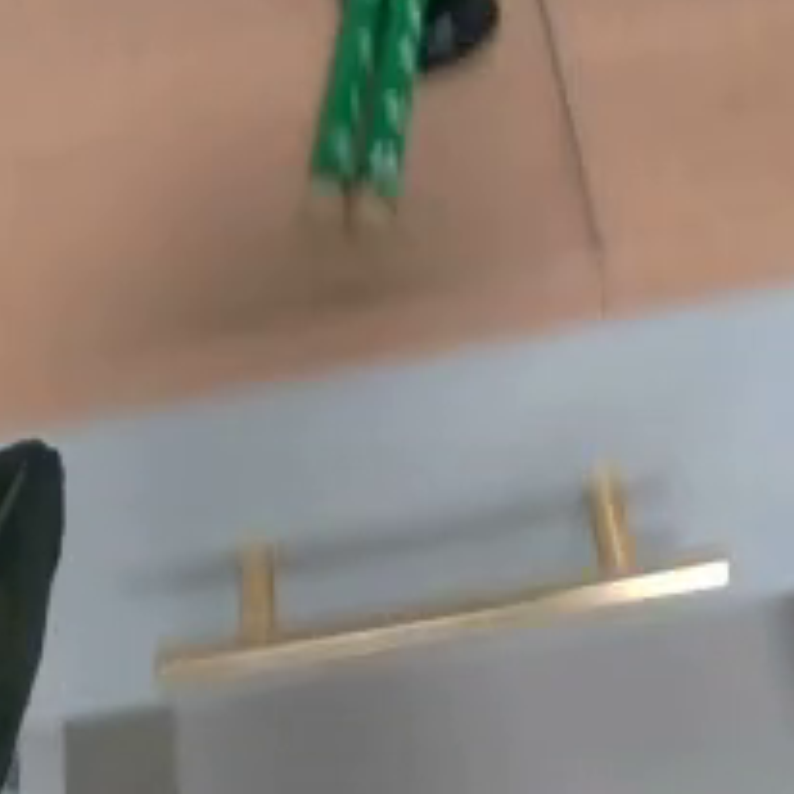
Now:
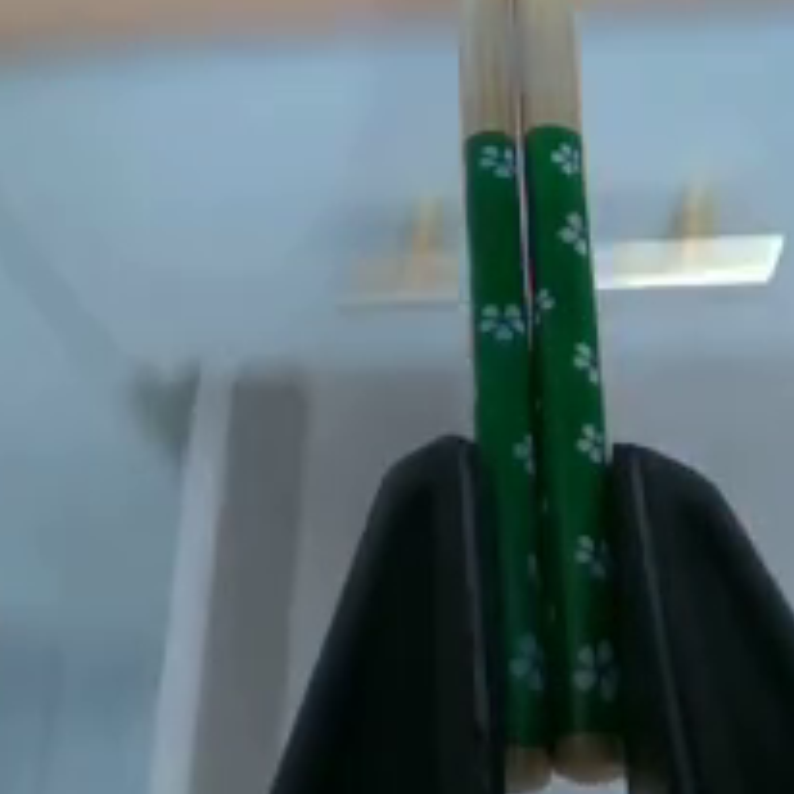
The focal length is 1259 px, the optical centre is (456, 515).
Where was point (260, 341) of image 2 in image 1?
[82, 694]
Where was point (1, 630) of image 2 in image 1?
out of view
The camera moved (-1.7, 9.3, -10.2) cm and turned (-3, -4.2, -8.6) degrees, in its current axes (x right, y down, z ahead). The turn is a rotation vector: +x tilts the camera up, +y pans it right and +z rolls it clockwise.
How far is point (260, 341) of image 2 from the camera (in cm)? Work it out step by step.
Same point in image 1: (82, 694)
Lens distortion: small
With the camera's turn undone = (82, 694) rotated by (3, 4.2, 8.6) degrees = (165, 575)
Disparity in y = 575 - 341 = 234 px
Pixels from centre = 575 - 515 = 60 px
Depth = (focal length * move down - pixels from centre * move ahead) / disparity = (1259 * 9.3 - 60 * (-10.2)) / 234 = (11708.7 - (-612)) / 234 = 12320.7 / 234 = 52.7 cm
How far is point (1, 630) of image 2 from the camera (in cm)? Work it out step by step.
Same point in image 1: out of view, so can't triangulate
Estimated depth ~ 92.5 cm
